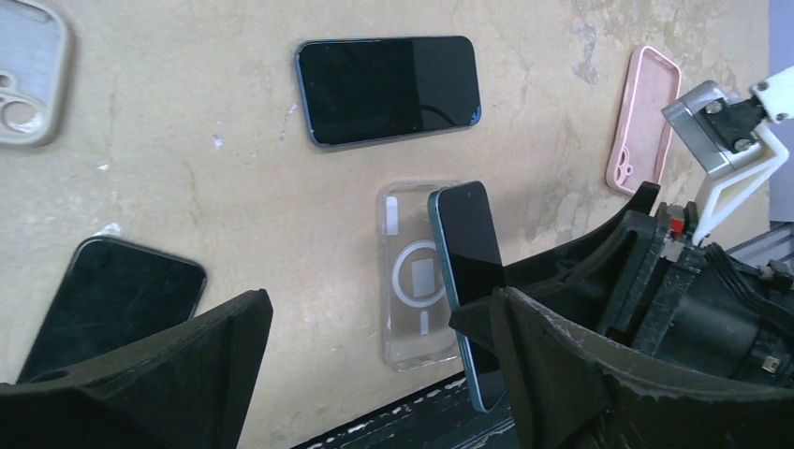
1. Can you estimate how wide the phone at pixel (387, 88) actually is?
Close to 0.070 m.
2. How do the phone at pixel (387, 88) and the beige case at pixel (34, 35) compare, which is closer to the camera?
The beige case, it seems.
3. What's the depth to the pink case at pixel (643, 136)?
Roughly 0.432 m from the viewpoint.
